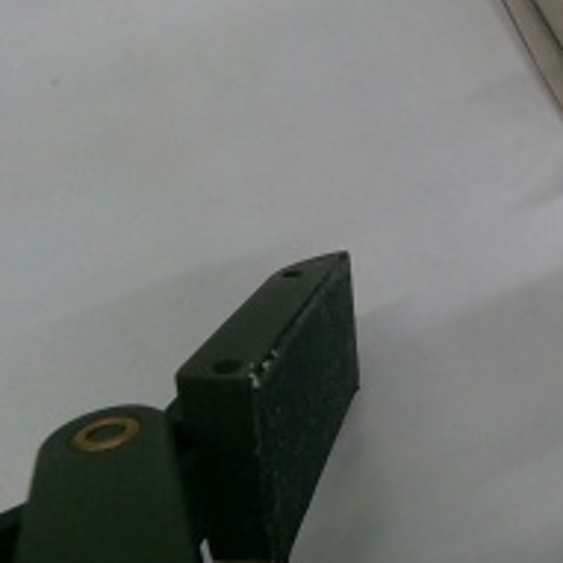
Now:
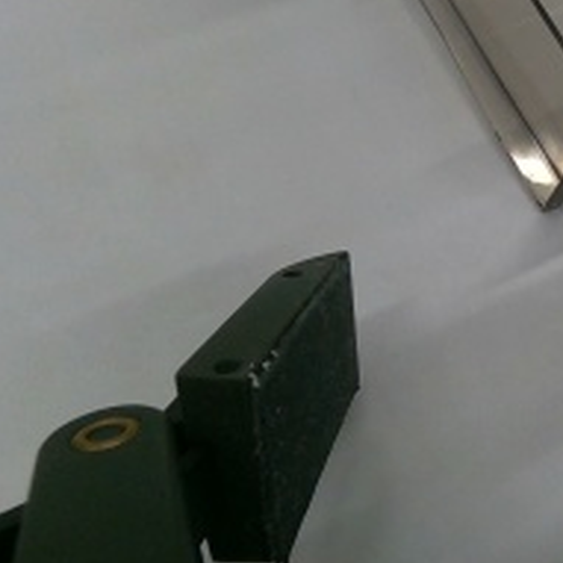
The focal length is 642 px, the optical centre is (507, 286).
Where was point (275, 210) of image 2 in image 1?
[326, 126]
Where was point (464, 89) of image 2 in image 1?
[507, 23]
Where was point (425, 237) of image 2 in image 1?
[467, 157]
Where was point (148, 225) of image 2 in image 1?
[207, 133]
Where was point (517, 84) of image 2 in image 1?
[558, 20]
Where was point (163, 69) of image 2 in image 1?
out of view
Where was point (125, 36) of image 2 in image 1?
out of view
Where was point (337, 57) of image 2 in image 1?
out of view
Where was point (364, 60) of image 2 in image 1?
out of view
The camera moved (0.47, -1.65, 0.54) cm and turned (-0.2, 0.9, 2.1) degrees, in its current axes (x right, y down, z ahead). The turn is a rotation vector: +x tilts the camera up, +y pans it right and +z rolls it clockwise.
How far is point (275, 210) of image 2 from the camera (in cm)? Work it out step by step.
Match in image 1: (326, 126)
Lens distortion: small
Without the rotation = (326, 126) rotated by (0.2, -0.9, -2.1) degrees = (309, 130)
Shift in y = 130 − 210 = -80 px
Pixels from centre = 130 − 286 = -156 px
Depth = (focal length × move down − pixels from centre × move ahead) ÷ shift = (642 × (-1.65) − (-156) × 0.54) ÷ (-80) = (-1059.3 − (-84.24)) ÷ (-80) = -975.06 ÷ (-80) = 12.2 cm
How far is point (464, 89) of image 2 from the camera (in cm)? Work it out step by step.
Match in image 1: (507, 23)
Lens distortion: small
Without the rotation = (507, 23) rotated by (0.2, -0.9, -2.1) degrees = (487, 21)
Shift in y = 21 − 89 = -68 px
Pixels from centre = 21 − 286 = -265 px
Depth = (focal length × move down − pixels from centre × move ahead) ÷ shift = (642 × (-1.65) − (-265) × 0.54) ÷ (-68) = (-1059.3 − (-143.1)) ÷ (-68) = -916.2 ÷ (-68) = 13.5 cm
